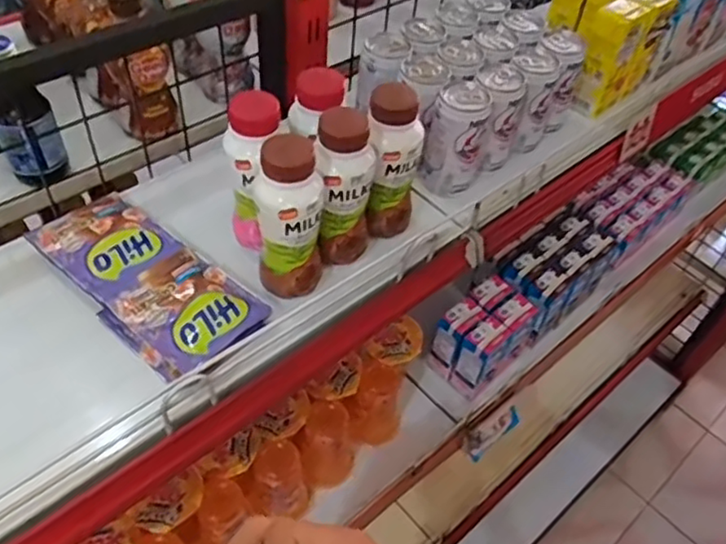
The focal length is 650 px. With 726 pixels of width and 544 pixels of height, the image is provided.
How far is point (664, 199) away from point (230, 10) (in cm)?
73.3

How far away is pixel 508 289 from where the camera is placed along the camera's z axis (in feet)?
2.743

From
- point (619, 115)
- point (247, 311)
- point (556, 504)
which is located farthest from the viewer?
point (556, 504)

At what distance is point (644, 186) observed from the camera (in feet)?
3.323

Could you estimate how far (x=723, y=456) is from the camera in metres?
1.642

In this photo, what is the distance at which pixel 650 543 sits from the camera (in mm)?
1529

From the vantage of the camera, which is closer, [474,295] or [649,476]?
[474,295]

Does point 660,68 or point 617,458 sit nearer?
point 660,68

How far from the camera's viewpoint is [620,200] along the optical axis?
0.993 meters

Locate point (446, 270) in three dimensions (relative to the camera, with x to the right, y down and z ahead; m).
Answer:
(0.082, -0.001, 0.642)

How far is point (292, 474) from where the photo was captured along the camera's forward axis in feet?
2.260

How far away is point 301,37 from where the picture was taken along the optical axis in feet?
2.179

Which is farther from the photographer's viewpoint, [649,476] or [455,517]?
[649,476]

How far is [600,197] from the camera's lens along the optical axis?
3.267ft

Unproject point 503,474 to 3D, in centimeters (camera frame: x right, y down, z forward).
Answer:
(25.0, 36.0, 116.2)

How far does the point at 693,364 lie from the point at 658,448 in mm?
229

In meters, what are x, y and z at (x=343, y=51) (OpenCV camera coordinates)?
(-0.027, -0.301, 0.892)

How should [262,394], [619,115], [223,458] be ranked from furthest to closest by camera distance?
[619,115], [223,458], [262,394]

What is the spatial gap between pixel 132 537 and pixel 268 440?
154mm

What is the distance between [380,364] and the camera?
0.744 m

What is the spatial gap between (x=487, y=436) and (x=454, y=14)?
0.537 m

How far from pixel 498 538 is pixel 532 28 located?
1.148 meters

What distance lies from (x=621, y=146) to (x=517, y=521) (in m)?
1.024
